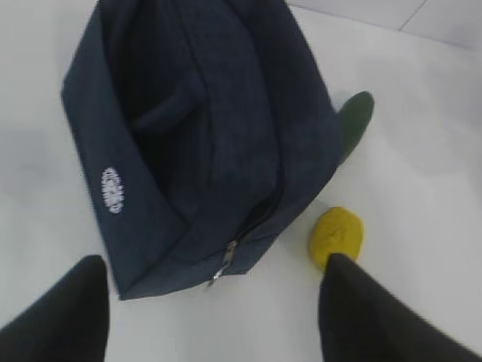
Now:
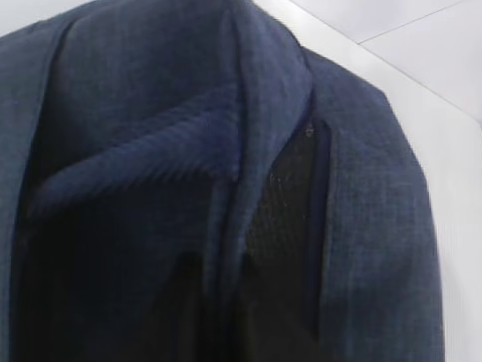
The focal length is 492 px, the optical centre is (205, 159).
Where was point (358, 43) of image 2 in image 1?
[397, 28]
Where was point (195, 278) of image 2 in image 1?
on the gripper
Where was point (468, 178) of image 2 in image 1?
out of view
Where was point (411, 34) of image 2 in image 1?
[435, 5]
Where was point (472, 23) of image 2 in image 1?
out of view
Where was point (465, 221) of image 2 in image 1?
out of view
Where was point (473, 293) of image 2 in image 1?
out of view
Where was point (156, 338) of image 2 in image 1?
on the gripper
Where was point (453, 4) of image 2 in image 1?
out of view
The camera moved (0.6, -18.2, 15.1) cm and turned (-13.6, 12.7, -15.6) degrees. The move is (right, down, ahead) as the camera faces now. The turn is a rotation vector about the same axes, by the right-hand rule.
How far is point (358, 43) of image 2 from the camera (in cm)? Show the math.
In image 1: (397, 28)
Lens distortion: small
Corrected for the turn = (397, 28) rotated by (13.6, -12.7, 15.6) degrees = (334, -48)
Disparity in y = -48 - 43 = -91 px
Pixels from centre = -48 - 159 = -207 px
Depth = (focal length × move down - pixels from centre × move ahead) / disparity = (492 × (-18.2) - (-207) × 15.1) / (-91) = (-8954.4 - (-3125.7)) / (-91) = -5828.7 / (-91) = 64.1 cm
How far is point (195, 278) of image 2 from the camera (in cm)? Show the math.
In image 1: it moves with the camera, so can't triangulate
Depth ≈ 10.3 cm
